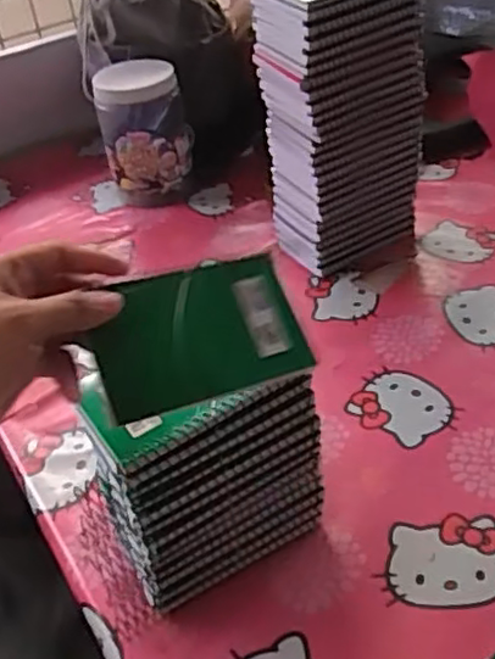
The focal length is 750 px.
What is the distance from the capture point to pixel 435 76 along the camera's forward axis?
109.6 centimetres

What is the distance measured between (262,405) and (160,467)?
7.2cm

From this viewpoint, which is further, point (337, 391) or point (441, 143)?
point (441, 143)

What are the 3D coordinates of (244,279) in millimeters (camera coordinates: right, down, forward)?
(-1, -32, 465)

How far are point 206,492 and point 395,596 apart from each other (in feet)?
0.496

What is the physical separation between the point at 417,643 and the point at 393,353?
0.263m

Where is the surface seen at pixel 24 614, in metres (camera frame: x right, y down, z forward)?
(-0.333, 0.427, 1.192)

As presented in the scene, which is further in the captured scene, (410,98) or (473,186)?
(473,186)

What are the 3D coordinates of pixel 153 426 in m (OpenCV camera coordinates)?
(-0.054, 0.055, 0.446)

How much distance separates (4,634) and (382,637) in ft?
2.840

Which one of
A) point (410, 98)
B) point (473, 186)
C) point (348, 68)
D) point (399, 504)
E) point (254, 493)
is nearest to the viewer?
point (254, 493)

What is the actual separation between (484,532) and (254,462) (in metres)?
0.181

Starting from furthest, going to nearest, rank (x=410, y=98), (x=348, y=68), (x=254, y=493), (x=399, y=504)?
1. (x=410, y=98)
2. (x=348, y=68)
3. (x=399, y=504)
4. (x=254, y=493)

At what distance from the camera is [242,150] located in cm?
97.5

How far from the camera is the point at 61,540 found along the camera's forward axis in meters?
0.580

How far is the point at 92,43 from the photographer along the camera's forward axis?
0.922 m

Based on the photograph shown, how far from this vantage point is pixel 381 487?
576 millimetres

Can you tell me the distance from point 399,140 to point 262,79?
0.152 m

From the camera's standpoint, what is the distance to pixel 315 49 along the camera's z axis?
24.15 inches

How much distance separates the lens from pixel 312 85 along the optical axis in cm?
63.2

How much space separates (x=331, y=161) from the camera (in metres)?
0.703

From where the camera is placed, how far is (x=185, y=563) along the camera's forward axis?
1.650ft

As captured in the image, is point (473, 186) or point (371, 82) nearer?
point (371, 82)
